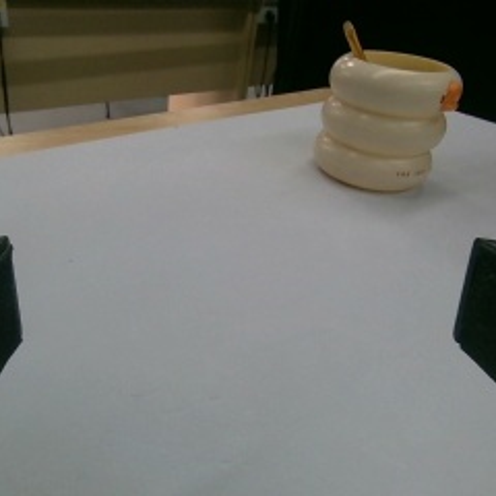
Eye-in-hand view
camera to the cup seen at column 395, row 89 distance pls 33.7 cm
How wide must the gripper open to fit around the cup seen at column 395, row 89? 9.7 cm
